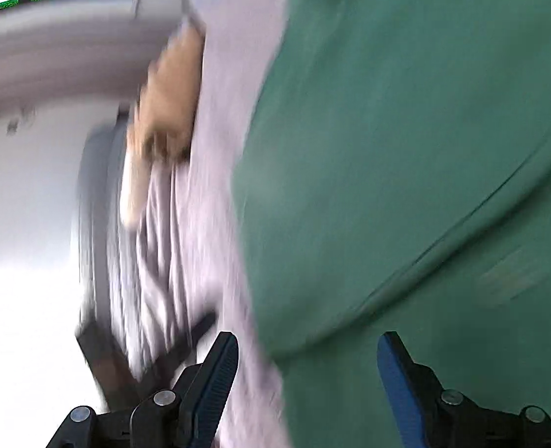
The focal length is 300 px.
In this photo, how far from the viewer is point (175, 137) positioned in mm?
726

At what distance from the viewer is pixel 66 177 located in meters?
1.503

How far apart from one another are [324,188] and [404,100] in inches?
3.04

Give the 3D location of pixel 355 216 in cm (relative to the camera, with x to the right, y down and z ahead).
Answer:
(4.3, -0.5, 16.0)

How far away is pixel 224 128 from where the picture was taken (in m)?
0.450

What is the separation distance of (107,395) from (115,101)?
87.83 inches

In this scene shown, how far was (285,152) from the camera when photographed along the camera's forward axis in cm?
23.6

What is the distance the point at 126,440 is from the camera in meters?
0.059

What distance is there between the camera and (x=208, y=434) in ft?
0.233

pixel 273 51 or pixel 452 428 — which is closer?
pixel 452 428

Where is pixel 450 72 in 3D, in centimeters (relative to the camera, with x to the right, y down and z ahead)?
(7.2, -6.9, 10.3)

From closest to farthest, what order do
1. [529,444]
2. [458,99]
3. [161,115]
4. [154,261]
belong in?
[529,444] → [458,99] → [161,115] → [154,261]

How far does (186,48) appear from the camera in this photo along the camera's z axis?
0.674m

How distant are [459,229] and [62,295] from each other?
1.676m

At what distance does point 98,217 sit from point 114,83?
107.7 centimetres

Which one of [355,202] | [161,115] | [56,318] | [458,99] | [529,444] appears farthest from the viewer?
[56,318]

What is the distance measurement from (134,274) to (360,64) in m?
1.239

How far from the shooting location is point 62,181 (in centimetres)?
148.4

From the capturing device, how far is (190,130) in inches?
28.73

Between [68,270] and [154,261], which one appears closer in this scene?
[154,261]

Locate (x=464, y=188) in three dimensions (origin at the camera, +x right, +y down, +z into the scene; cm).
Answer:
(7.2, -1.6, 10.0)

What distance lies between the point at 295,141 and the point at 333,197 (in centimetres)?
6.7

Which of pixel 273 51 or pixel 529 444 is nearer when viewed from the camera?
pixel 529 444
